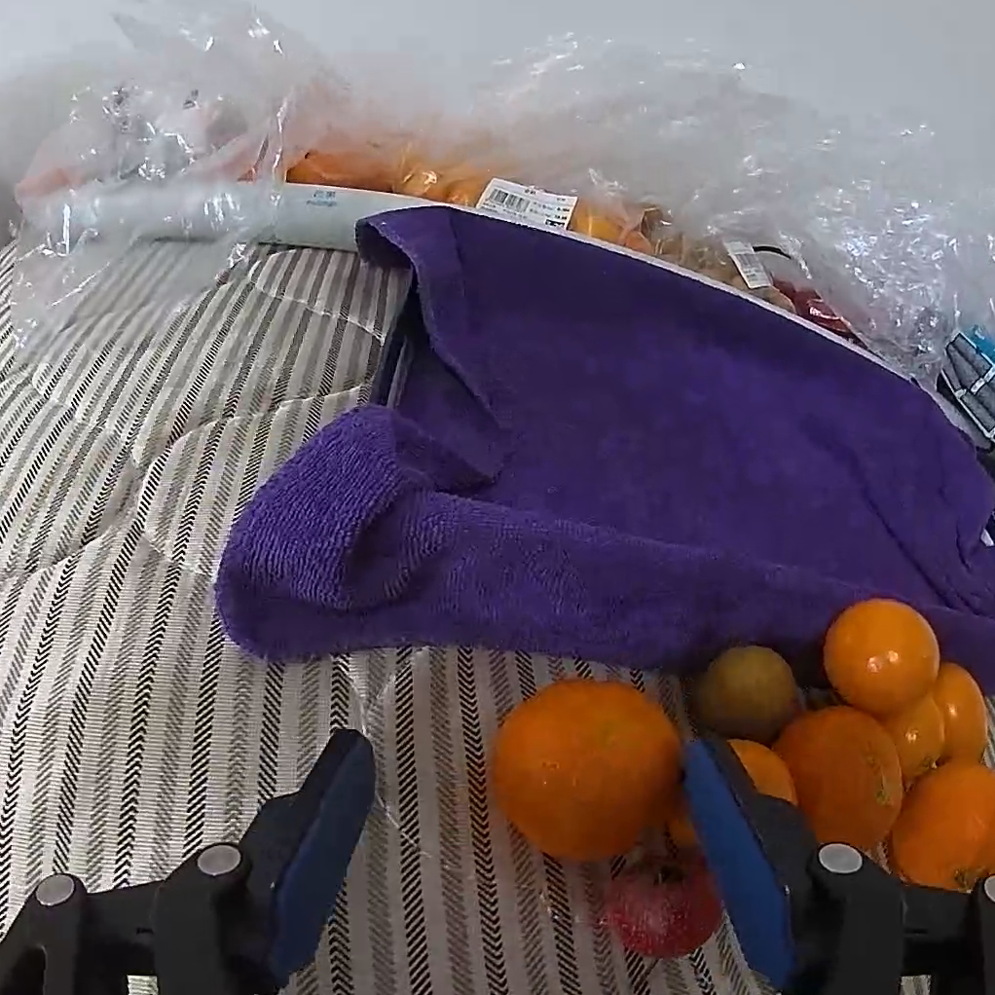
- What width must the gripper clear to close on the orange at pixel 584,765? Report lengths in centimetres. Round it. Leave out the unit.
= 4
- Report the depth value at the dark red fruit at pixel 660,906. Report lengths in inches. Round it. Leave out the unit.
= 4
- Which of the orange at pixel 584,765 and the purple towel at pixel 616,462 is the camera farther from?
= purple towel
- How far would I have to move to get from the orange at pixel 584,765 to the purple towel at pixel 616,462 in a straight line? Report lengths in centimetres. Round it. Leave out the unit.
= 13
